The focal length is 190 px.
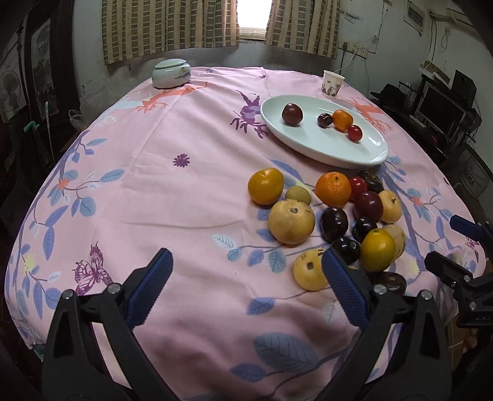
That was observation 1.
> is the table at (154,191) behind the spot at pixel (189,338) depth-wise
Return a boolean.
True
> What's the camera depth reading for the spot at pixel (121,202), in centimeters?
19.9cm.
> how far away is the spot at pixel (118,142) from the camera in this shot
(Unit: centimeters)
28.3cm.
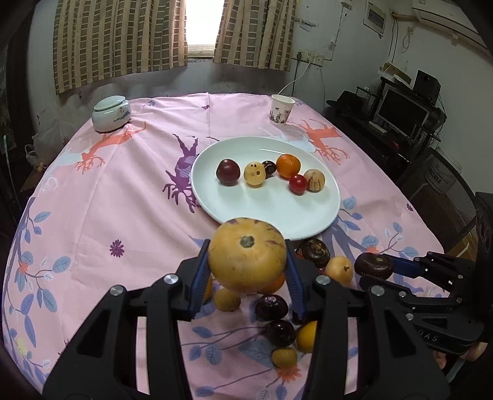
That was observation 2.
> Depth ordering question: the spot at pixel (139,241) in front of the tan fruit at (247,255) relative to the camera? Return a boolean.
False
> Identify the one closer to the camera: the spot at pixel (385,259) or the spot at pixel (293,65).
The spot at pixel (385,259).
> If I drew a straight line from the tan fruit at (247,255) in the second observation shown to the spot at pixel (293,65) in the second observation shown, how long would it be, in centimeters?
134.7cm.
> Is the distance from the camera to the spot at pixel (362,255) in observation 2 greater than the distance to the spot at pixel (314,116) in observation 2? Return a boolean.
False
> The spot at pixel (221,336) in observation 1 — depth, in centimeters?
10.8cm.
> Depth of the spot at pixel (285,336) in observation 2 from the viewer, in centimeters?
14.9cm.
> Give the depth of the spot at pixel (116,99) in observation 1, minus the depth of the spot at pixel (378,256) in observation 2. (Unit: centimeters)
87.9cm.
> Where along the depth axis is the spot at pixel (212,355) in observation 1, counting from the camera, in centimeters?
9.5cm.
